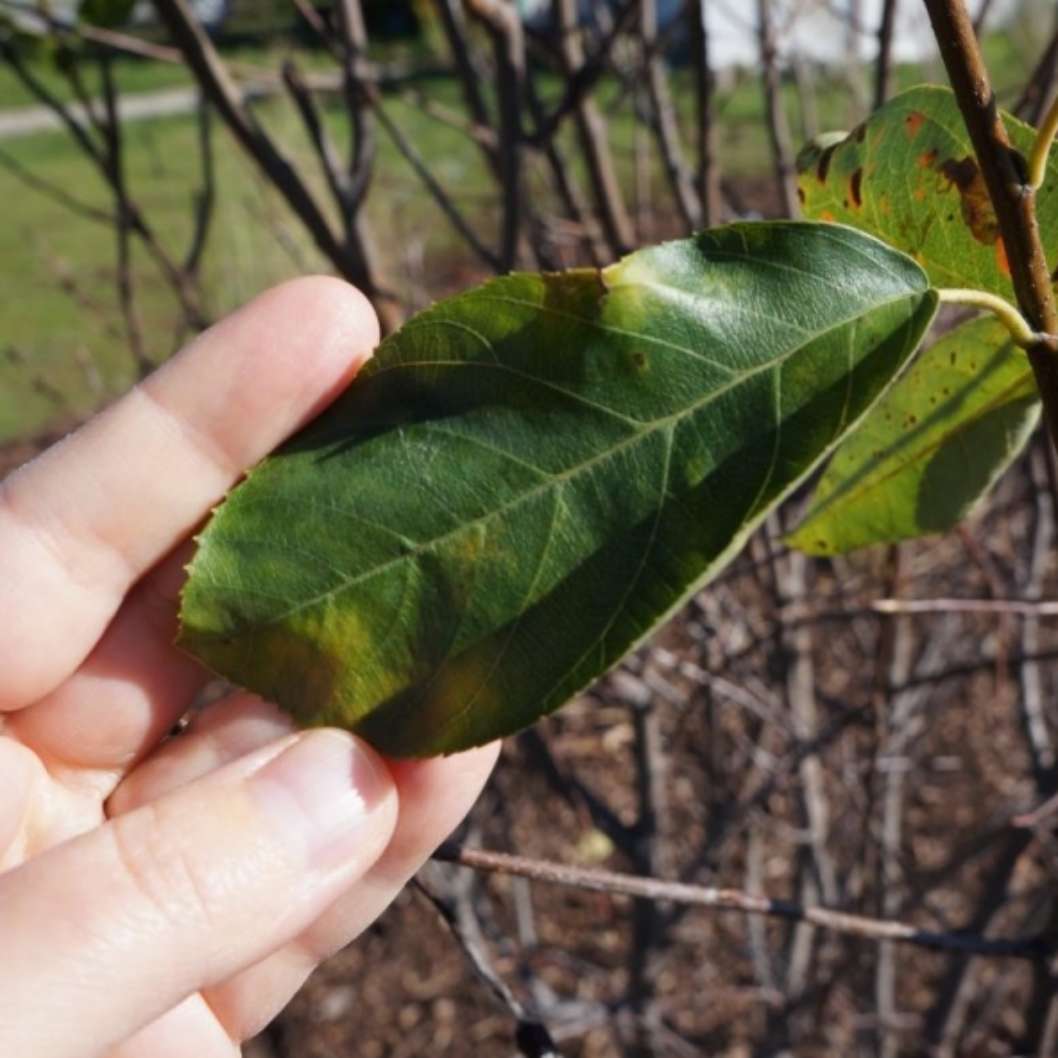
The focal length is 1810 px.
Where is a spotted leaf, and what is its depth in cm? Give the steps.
Location: (541, 480)
Edge pixels: (224, 674), (906, 260)
Apparent size = √((906 − 224)² + (674 − 260)²) = 798 px
Actual size ≈ 7.3 cm
Distance = focal length × actual size / apparent size = 1810 × 7.3 / 798 = 16.6 cm
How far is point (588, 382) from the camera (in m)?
0.164
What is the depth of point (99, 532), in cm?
22.6
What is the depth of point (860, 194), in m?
0.172
